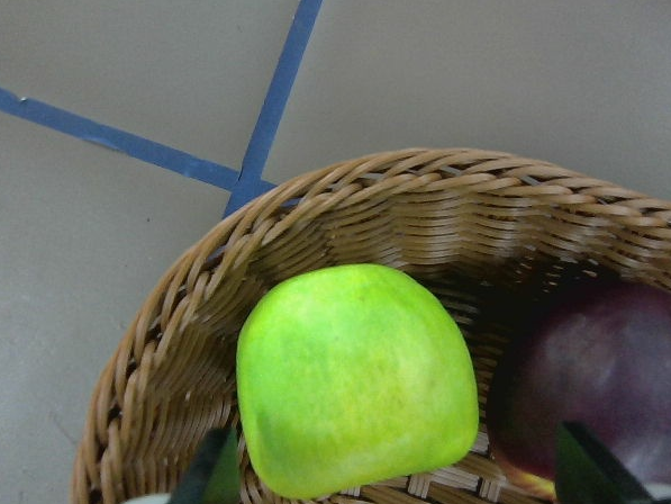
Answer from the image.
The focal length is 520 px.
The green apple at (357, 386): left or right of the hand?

left

